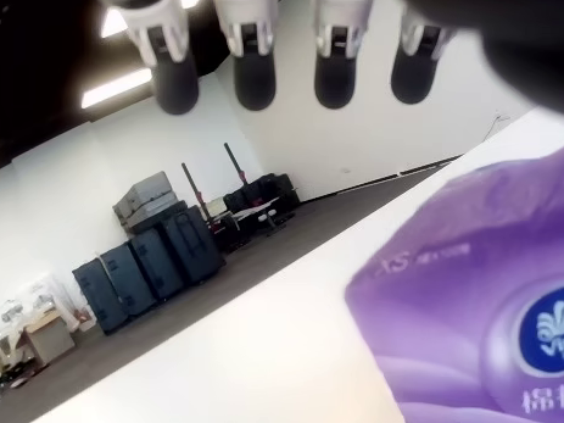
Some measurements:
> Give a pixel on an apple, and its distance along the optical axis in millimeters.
Not found
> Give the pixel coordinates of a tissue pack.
<534, 326>
